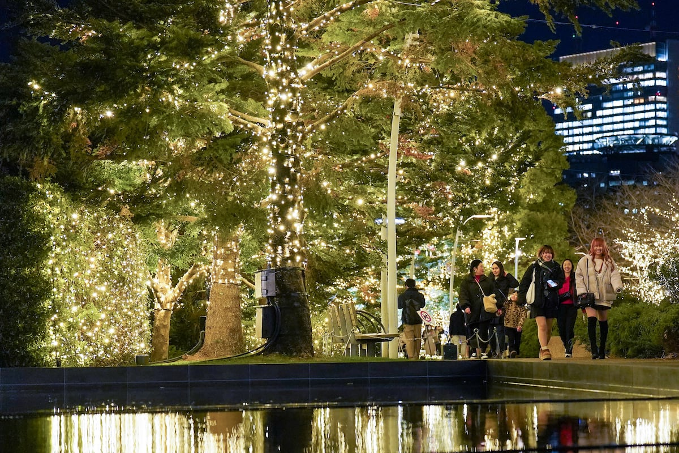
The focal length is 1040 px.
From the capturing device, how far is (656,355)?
17.0 metres

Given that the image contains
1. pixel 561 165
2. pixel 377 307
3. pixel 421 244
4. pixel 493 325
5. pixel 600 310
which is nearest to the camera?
pixel 600 310

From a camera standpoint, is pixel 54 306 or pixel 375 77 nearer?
pixel 54 306

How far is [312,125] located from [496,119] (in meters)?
3.86

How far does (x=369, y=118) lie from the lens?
1145 inches

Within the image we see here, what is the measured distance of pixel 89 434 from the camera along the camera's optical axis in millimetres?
8906

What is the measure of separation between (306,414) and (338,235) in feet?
65.6

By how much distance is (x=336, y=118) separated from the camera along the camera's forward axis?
24.0 m

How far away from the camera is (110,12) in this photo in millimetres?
18484

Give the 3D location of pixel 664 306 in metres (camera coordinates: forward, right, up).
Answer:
(17.69, 5.49, -1.36)

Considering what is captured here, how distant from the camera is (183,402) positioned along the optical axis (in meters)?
12.7

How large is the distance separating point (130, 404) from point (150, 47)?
7.30m

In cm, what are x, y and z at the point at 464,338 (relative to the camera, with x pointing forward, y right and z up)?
(2241, 268, -240)

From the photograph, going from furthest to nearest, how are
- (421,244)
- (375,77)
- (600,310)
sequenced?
(421,244) > (375,77) > (600,310)

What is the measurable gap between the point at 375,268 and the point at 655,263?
14.7 metres

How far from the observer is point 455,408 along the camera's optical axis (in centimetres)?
1040

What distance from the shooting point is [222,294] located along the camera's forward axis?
29156 millimetres

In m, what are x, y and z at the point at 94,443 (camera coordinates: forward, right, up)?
(8.14, -1.91, -1.69)

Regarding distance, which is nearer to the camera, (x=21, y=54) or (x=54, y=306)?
(x=54, y=306)

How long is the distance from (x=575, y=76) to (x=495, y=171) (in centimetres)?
2449

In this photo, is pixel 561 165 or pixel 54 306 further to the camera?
pixel 561 165

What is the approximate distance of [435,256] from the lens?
51.6 metres

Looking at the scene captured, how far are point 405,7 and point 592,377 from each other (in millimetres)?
10228
